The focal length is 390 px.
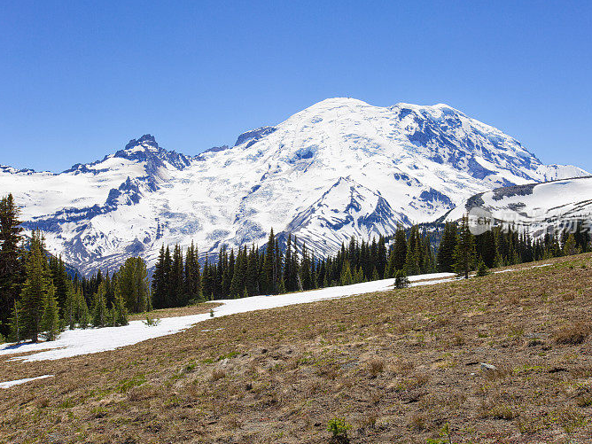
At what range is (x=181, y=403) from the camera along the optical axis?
14398 mm

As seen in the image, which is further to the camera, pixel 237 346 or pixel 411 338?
pixel 237 346

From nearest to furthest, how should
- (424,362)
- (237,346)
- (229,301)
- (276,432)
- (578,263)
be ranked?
(276,432)
(424,362)
(237,346)
(578,263)
(229,301)

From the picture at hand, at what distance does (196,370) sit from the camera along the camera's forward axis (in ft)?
61.2

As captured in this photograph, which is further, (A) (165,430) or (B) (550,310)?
(B) (550,310)

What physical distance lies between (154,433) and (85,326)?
51.3 metres

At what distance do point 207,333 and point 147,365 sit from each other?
31.4 feet

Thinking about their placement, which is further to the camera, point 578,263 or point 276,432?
point 578,263

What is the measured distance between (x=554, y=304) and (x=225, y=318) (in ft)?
101

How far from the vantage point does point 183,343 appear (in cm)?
2728

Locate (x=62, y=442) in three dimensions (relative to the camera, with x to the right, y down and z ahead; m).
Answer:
(-7.31, 6.93, 12.61)

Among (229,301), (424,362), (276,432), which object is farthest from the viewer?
(229,301)

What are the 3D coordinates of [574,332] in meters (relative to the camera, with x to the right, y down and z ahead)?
(9.18, 3.66, 12.59)

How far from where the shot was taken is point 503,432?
316 inches

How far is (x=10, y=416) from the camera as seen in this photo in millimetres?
15962

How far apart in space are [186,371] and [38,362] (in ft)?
55.1

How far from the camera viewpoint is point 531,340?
13.4 m

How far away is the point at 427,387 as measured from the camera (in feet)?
37.0

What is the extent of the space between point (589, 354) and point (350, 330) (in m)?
12.3

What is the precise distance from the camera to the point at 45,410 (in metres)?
16.0

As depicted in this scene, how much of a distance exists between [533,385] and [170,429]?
10.4 m

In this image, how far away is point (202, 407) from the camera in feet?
44.8

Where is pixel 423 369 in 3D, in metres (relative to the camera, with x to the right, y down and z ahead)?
(4.24, 4.91, 12.93)
